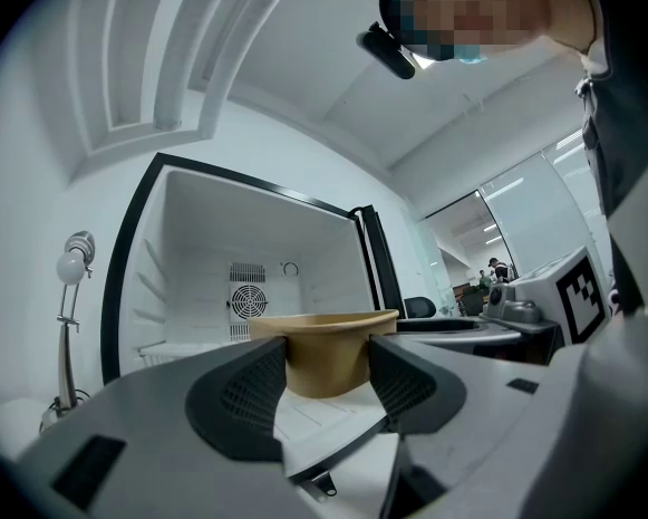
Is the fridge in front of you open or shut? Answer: The fridge is open, with its white interior in view.
How far from the camera would you say the mini fridge at (x=204, y=263) is (cm)? Answer: 34.1 centimeters
Depth of the container at (x=324, y=357) from the viewer (cm)? Answer: 8.7 centimeters
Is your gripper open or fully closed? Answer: Partly open, around a bowl
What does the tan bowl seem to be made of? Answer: Plastic or a similar smooth material
